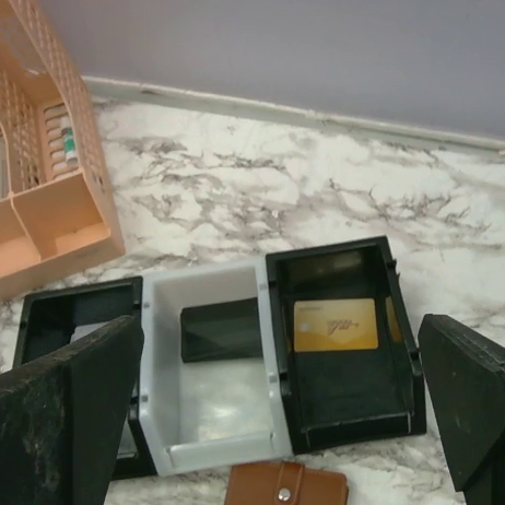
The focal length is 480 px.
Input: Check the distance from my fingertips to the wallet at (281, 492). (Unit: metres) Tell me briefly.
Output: Looks like 0.314 metres.
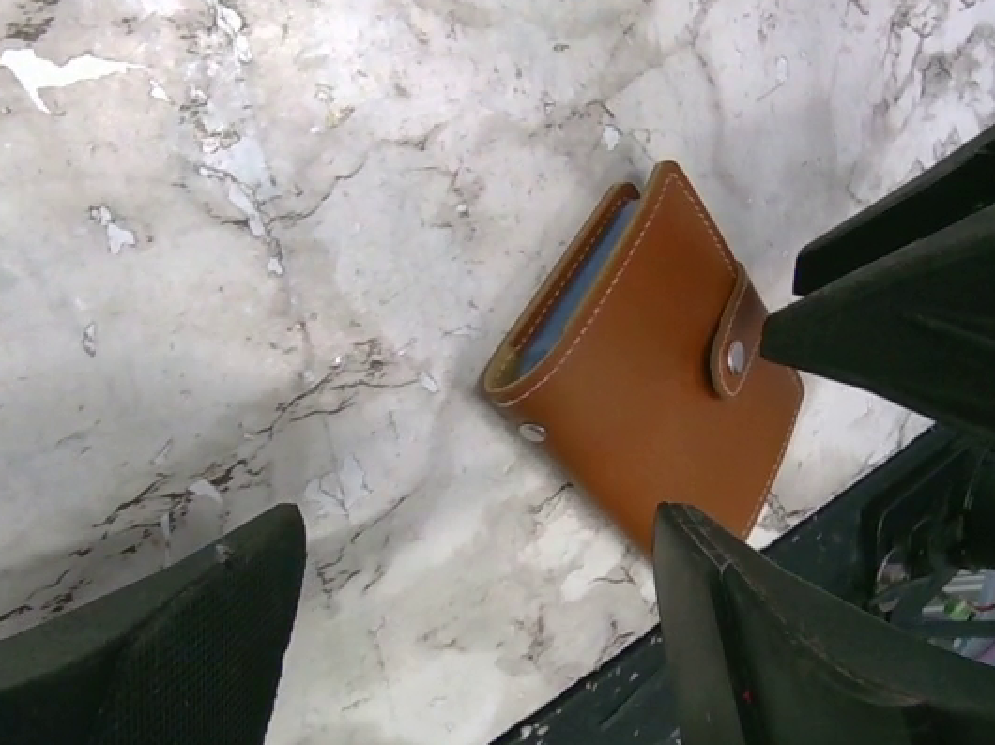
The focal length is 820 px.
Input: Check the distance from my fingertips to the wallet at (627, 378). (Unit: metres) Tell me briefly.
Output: Looks like 0.071 metres.
